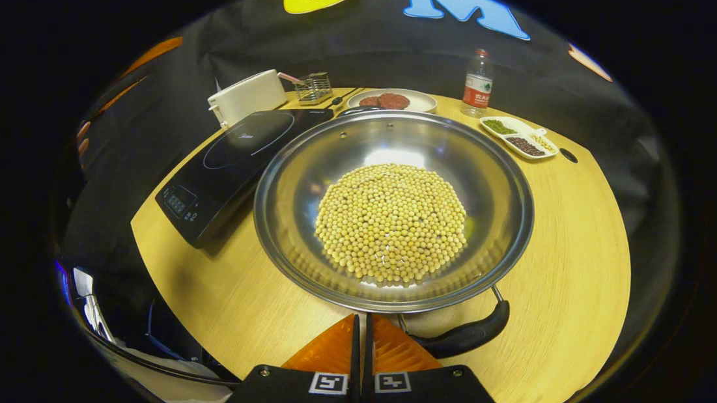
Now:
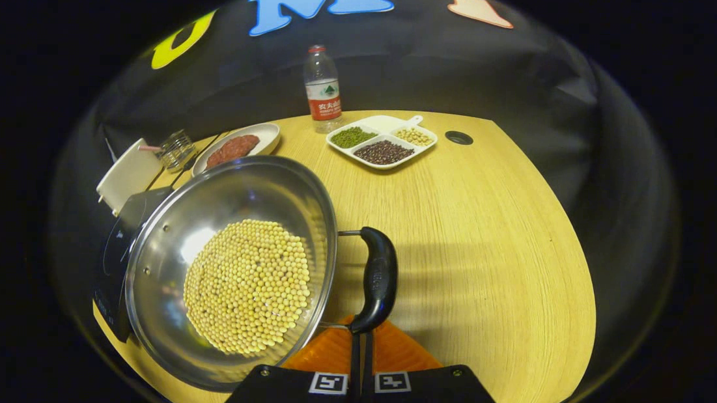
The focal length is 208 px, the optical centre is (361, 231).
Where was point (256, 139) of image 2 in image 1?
[407, 101]
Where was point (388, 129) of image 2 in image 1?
[524, 131]
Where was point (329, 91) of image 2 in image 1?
[486, 87]
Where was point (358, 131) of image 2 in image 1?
[500, 124]
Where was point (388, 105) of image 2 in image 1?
[518, 111]
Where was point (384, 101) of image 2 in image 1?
[516, 108]
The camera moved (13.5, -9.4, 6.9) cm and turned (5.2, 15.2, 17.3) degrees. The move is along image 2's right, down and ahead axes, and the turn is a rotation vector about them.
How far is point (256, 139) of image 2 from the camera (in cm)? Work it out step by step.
In image 1: (407, 101)
Lens distortion: too large to triangulate
Estimated depth ≈ 37.4 cm
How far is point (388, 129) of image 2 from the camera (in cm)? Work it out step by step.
In image 1: (524, 131)
Lens distortion: too large to triangulate
Estimated depth ≈ 32.4 cm
